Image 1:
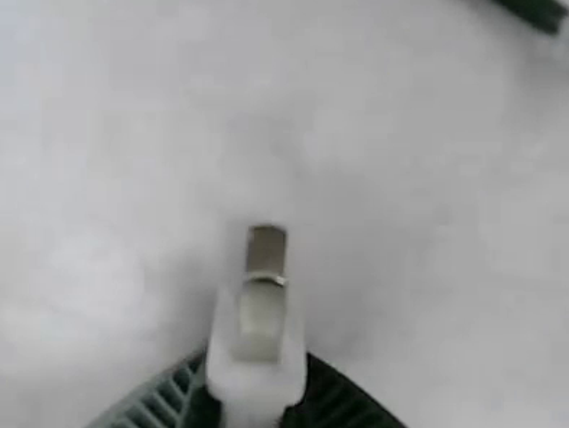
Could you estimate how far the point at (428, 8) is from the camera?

approx. 0.085 m

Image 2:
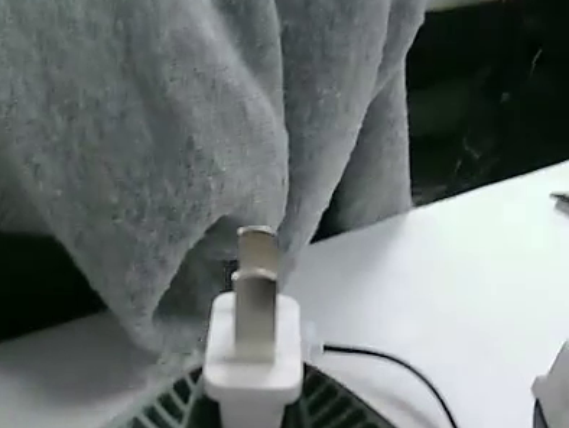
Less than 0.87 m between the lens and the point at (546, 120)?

no

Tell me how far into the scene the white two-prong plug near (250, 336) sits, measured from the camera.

approx. 0.110 m

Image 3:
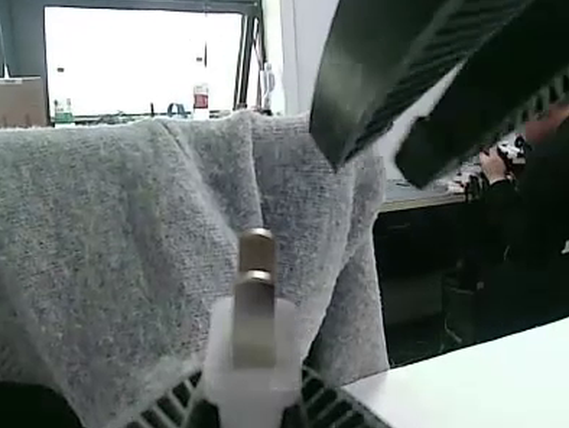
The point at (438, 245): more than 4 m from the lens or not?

no

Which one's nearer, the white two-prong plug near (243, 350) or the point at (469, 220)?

the white two-prong plug near (243, 350)

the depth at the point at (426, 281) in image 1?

approx. 0.109 m

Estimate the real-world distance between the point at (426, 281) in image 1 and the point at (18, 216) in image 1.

approx. 0.064 m

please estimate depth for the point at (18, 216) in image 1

approx. 0.090 m

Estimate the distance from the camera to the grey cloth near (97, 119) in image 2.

approx. 0.317 m

